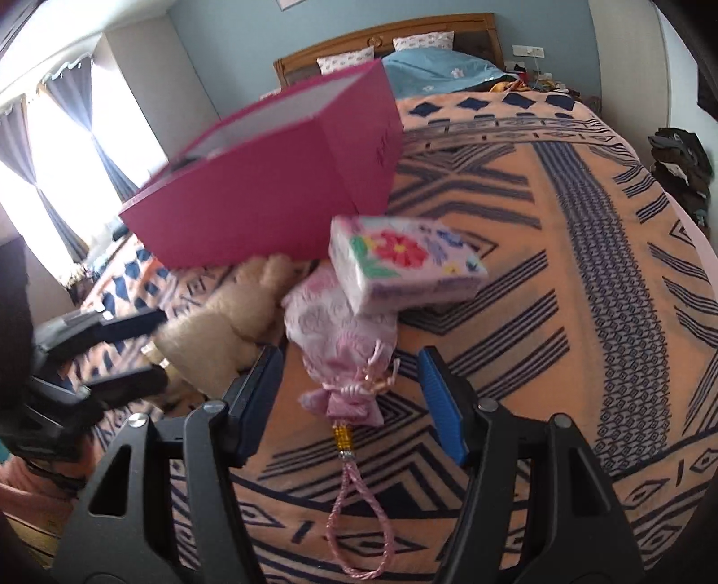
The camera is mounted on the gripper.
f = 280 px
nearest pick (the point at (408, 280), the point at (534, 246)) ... The point at (408, 280)
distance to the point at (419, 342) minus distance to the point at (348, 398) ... 0.034 meters
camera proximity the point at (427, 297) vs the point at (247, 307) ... The point at (427, 297)
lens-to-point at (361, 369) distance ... 0.118 meters
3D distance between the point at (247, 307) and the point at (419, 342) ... 0.104 meters
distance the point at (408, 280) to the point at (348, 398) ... 0.056 meters
